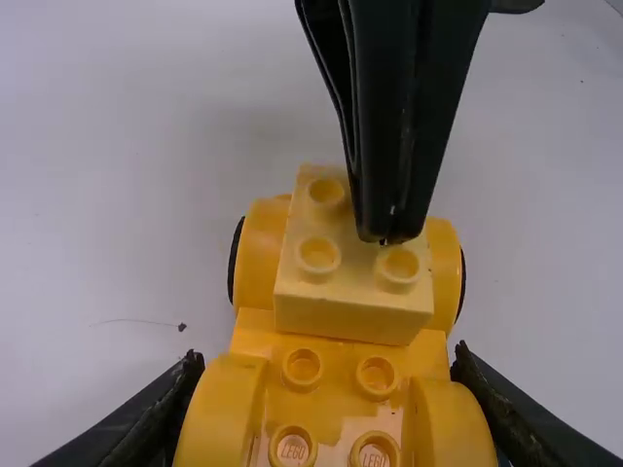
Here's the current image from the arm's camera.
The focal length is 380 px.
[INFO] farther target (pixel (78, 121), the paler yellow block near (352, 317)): pixel (78, 121)
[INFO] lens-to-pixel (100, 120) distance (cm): 16.3
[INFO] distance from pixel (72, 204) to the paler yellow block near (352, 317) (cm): 11.2
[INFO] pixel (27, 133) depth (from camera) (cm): 15.4
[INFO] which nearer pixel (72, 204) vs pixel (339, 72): pixel (339, 72)
